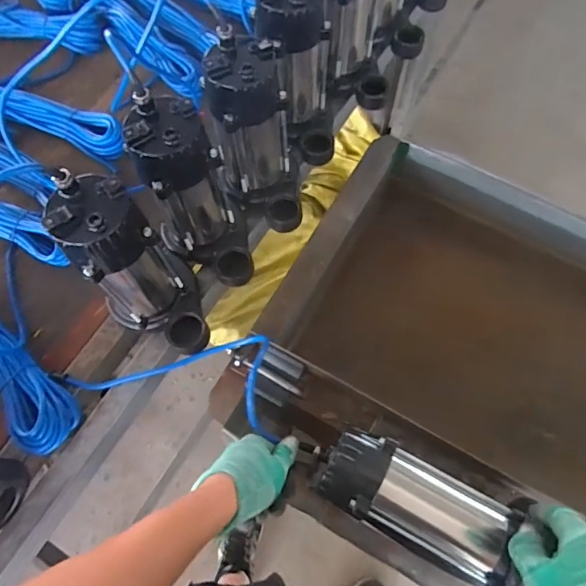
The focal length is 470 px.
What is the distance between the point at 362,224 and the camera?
0.862m

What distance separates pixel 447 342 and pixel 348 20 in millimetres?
550

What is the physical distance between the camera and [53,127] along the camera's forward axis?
2.514 ft

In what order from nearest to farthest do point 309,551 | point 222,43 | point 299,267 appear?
point 222,43
point 299,267
point 309,551

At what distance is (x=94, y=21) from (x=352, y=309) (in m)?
0.680

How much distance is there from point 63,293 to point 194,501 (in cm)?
39.5

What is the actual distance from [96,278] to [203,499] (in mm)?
247

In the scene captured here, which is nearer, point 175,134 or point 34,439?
point 175,134

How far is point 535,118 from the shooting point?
1.787m

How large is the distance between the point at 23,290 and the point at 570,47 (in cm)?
189.8

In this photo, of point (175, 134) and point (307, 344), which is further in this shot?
point (307, 344)

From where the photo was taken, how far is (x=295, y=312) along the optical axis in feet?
2.272

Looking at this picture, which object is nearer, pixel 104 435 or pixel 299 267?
pixel 104 435

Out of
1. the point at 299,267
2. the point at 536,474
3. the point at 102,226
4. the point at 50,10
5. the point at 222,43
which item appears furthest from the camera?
the point at 50,10

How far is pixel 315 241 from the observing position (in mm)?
705

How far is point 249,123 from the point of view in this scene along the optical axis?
593mm

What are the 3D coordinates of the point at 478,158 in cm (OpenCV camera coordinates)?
(78.2, -56.8, 198.6)

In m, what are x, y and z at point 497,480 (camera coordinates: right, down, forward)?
(0.255, 0.234, 0.587)

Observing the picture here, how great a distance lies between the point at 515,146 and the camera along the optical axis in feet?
6.064

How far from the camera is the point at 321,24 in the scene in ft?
2.036

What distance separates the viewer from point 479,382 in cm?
80.7

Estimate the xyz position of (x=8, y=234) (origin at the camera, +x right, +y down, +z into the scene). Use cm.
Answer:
(-40.2, -8.2, 66.6)

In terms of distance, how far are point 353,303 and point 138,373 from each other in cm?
40.2
